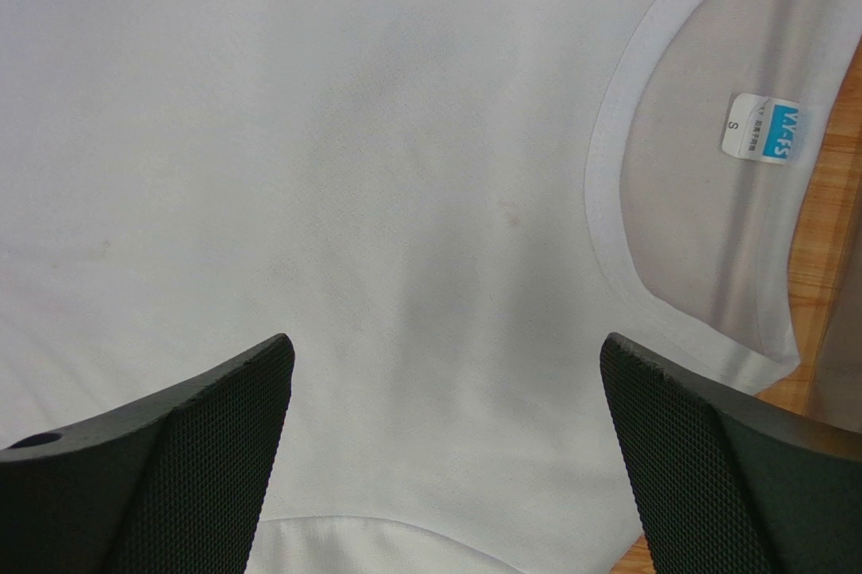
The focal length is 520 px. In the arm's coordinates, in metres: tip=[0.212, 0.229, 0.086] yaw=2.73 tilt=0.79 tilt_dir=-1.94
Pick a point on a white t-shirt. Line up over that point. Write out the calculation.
White t-shirt: pixel (382, 178)
Going straight down, the gripper lands at: (462, 308)
Offset right in the image ≈ -0.033 m
Offset up in the image ≈ 0.056 m
Image right, in the arm's axes = (cos(yaw), sin(yaw)) = (cos(2.73), sin(2.73)) = (-0.916, 0.400)
Image up, in the arm's axes = (-sin(yaw), cos(yaw)) = (-0.400, -0.916)
Move = offset right × image right + offset up × image up = -0.033 × (-0.916, 0.400) + 0.056 × (-0.400, -0.916) = (0.008, -0.064) m
New position = tip + move = (0.212, 0.229) + (0.008, -0.064) = (0.220, 0.165) m
Distance to move = √(0.008² + (-0.064)²) = 0.064 m
Lined up before the move (within 0.02 m)? 0.064 ≥ 0.02, so no
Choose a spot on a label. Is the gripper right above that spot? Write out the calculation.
Label: pixel (762, 124)
Going straight down, the gripper lands at: (462, 308)
Offset right in the image ≈ 0.123 m
Offset up in the image ≈ 0.076 m
Image right, in the arm's axes = (cos(yaw), sin(yaw)) = (cos(2.73), sin(2.73)) = (-0.916, 0.400)
Image up, in the arm's axes = (-sin(yaw), cos(yaw)) = (-0.400, -0.916)
Move = offset right × image right + offset up × image up = 0.123 × (-0.916, 0.400) + 0.076 × (-0.400, -0.916) = (-0.143, -0.020) m
New position = tip + move = (0.212, 0.229) + (-0.143, -0.020) = (0.069, 0.209) m
Distance to move = √((-0.143)² + (-0.020)²) = 0.144 m
Lined up (within 0.02 m)? 0.144 ≥ 0.02, so no
